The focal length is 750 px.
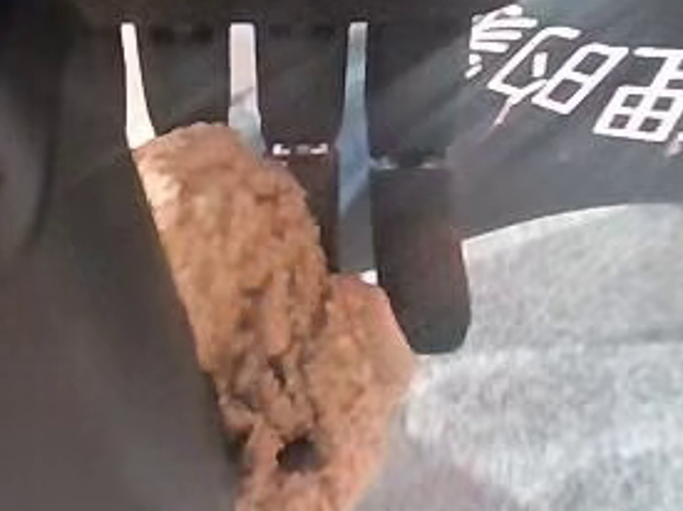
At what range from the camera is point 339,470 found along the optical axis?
0.10 meters

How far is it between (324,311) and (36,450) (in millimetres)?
46

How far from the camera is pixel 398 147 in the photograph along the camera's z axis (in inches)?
4.69

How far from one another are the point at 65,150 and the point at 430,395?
0.53m

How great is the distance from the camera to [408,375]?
0.11 metres

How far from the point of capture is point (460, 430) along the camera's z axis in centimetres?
54.1

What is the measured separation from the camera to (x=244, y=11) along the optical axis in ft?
0.21

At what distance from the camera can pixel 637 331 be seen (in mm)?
529

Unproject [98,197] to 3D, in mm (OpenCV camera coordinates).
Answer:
(-19, -5, 56)

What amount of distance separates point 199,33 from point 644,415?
0.46 meters

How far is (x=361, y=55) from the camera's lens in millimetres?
111

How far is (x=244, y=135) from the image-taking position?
0.384ft

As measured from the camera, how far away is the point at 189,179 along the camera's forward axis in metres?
0.09

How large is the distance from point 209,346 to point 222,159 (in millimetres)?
26

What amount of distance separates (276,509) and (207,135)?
0.05 m

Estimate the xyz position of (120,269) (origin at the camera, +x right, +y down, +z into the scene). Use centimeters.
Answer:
(-1.8, 0.1, 5.9)

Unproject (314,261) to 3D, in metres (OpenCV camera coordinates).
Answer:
(-0.004, 0.001, 0.100)

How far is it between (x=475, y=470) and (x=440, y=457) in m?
0.03
